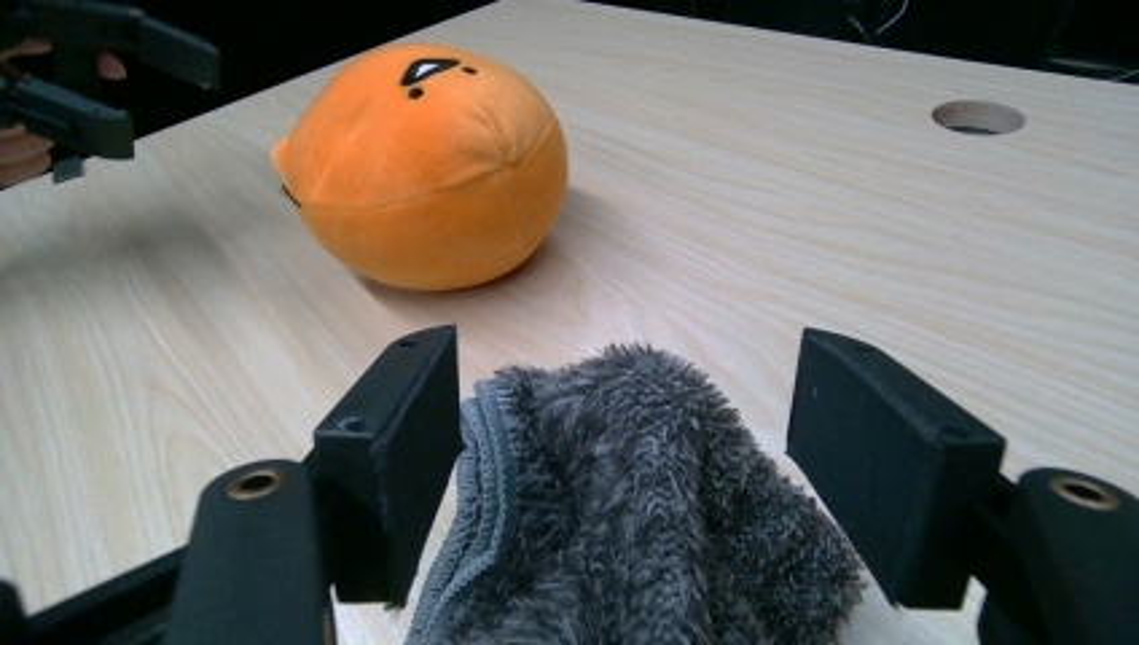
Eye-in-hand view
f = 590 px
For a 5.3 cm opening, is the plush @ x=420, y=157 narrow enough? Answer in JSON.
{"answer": false}
